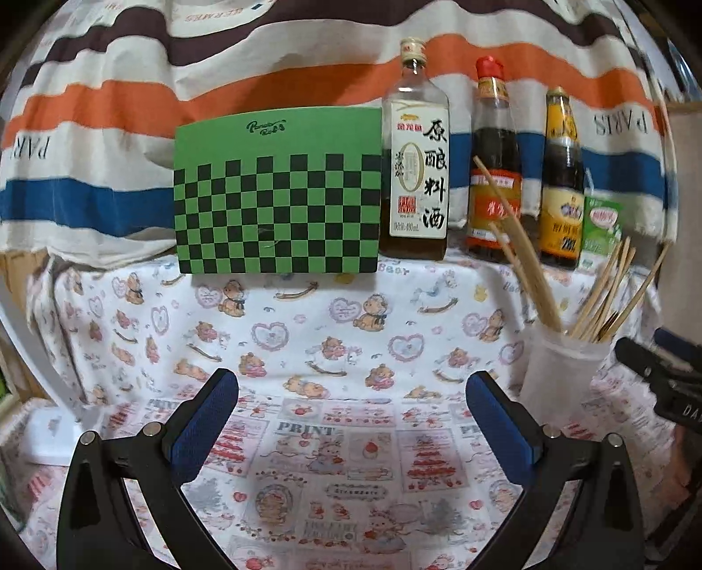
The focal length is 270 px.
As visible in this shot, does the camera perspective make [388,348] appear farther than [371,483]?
Yes

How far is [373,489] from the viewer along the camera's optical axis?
6.28 inches

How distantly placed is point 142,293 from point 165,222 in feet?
0.290

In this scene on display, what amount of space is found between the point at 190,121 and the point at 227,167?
13.8cm

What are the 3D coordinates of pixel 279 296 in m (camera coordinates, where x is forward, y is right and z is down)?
(0.236, -0.064, 0.010)

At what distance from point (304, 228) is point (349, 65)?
0.246m

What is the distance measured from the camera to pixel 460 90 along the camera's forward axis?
0.234 metres

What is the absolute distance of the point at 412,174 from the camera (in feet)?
0.784

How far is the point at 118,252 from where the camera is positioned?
23.4cm

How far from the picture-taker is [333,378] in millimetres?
265

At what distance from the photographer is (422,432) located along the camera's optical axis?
0.221m

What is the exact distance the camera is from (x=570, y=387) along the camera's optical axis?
0.605 ft

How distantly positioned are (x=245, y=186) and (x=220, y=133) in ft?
0.169

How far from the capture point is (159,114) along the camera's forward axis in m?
0.205

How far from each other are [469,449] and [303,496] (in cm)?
14.8

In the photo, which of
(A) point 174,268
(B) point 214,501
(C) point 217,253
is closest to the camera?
(B) point 214,501

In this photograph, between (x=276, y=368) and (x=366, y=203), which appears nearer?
(x=366, y=203)

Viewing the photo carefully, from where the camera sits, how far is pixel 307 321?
24.4 cm

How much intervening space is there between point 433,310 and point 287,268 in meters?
0.138

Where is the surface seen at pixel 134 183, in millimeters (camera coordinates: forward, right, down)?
(218, -244, -117)

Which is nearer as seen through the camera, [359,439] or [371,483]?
[371,483]

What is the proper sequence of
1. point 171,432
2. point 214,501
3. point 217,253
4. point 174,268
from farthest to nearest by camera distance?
point 174,268 → point 217,253 → point 214,501 → point 171,432

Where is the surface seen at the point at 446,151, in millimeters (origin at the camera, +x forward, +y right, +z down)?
(232, 94, -132)
